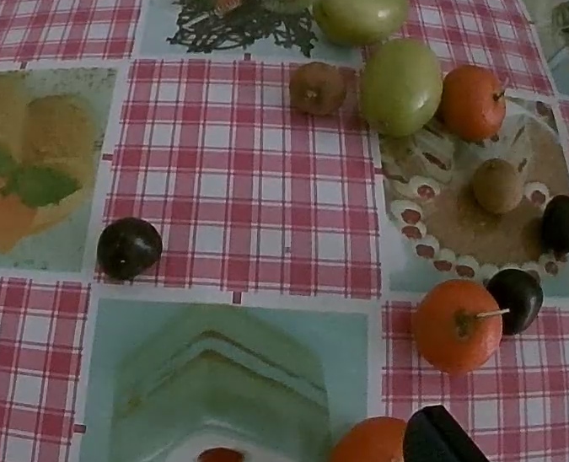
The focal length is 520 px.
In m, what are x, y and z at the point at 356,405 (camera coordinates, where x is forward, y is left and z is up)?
(0.201, -0.031, -0.069)

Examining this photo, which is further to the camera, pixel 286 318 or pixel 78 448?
pixel 286 318

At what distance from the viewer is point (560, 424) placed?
20.4 centimetres

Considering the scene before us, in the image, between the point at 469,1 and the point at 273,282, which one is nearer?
the point at 273,282

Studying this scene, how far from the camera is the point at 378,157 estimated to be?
0.249 m

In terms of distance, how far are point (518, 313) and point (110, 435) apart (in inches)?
6.92

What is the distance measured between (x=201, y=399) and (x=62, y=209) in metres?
0.107

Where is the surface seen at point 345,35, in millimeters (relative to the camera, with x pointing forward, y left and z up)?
(255, -34, 100)

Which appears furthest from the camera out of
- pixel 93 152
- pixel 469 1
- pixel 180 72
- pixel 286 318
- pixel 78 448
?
pixel 469 1

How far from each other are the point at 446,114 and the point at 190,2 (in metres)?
0.157

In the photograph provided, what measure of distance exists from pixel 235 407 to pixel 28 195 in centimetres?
13.7

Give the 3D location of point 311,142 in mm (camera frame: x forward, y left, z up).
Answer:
(248, -14, 42)

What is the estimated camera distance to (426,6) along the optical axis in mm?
295

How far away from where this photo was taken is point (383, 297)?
0.221m

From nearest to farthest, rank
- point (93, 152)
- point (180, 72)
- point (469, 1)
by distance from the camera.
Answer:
point (93, 152)
point (180, 72)
point (469, 1)

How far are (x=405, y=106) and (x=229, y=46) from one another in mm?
103

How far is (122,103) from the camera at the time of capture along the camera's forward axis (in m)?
0.248

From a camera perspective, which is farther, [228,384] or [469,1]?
[469,1]

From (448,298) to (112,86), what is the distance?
191mm

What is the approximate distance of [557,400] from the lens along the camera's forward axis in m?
0.209

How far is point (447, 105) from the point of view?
24.1 cm

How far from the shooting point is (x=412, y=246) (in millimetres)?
231

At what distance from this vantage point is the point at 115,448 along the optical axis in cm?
18.2
